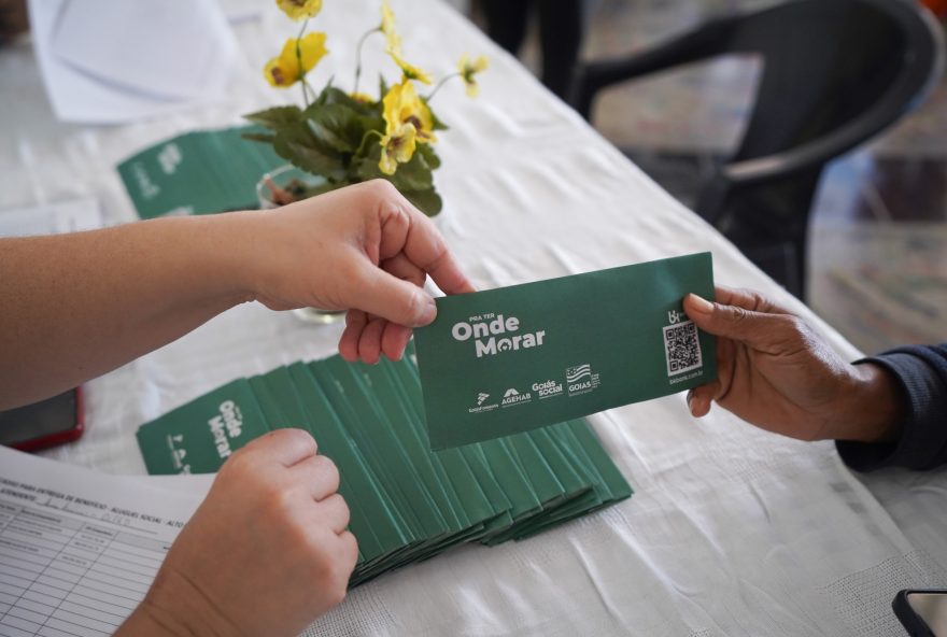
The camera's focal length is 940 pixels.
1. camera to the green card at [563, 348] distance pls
67.0 cm.
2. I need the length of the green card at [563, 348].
21.5 cm.
